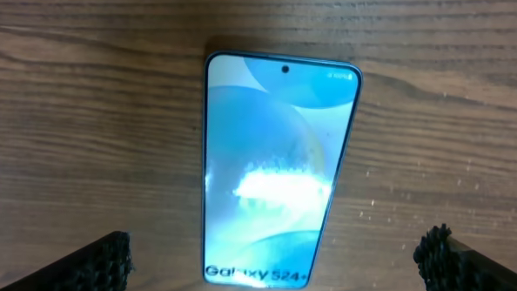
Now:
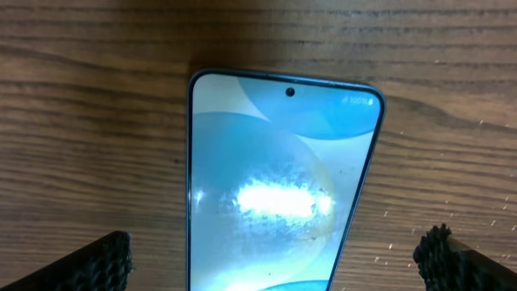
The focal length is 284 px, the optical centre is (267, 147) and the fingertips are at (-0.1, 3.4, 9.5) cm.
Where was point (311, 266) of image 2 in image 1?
[304, 219]
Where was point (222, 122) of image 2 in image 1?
[232, 95]
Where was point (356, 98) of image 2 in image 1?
[338, 74]
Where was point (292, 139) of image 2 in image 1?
[288, 108]
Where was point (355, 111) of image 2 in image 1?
[337, 84]
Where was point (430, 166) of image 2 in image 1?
[404, 133]
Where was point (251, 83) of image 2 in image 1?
[254, 62]
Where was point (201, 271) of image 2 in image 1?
[214, 225]
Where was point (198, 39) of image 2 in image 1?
[212, 27]
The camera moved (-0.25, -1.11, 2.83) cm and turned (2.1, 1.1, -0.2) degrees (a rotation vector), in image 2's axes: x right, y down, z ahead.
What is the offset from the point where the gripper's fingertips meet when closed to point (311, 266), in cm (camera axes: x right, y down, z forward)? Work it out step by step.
Same point in image 1: (304, 219)
Lens distortion: small
With the camera's turn undone = (304, 219) rotated by (-2.1, -1.1, 0.2) degrees = (299, 230)
Shift in y = 230 - 266 = -36 px
Pixels from centre = 230 - 147 = 83 px
Depth = (focal length × move down - pixels from centre × move ahead) / shift = (284 × (-1.11) - 83 × 2.83) / (-36) = (-315.24 - 234.89) / (-36) = -550.13 / (-36) = 15.3 cm
Right of the camera = (x - centre x) × depth / focal length = (311 - 267) × 15.3 / 284 = 2.4 cm
Down from the camera = (y - centre y) × depth / focal length = (266 - 147) × 15.3 / 284 = 6.4 cm
Offset = (right, down, depth) - fingertips = (2.4, 6.4, 15.3) - (-0.1, 3.4, 9.5) = (2.5, 3.0, 5.8) cm
Between the fingers? no
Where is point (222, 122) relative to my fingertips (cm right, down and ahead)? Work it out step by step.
Same point in image 1: (232, 95)
Lens distortion: small
With the camera's turn undone = (232, 95) rotated by (-2.1, -1.1, 0.2) degrees = (227, 105)
Shift in y = 105 - 122 = -17 px
Pixels from centre = 105 - 147 = -42 px
Depth = (focal length × move down - pixels from centre × move ahead) / shift = (284 × (-1.11) - (-42) × 2.83) / (-17) = (-315.24 - (-118.86)) / (-17) = -196.38 / (-17) = 11.6 cm
Right of the camera = (x - centre x) × depth / focal length = (222 - 267) × 11.6 / 284 = -1.8 cm
Down from the camera = (y - centre y) × depth / focal length = (122 - 147) × 11.6 / 284 = -1.0 cm
Offset = (right, down, depth) - fingertips = (-1.8, -1.0, 11.6) - (-0.1, 3.4, 9.5) = (-1.7, -4.4, 2.1) cm
Between the fingers? no
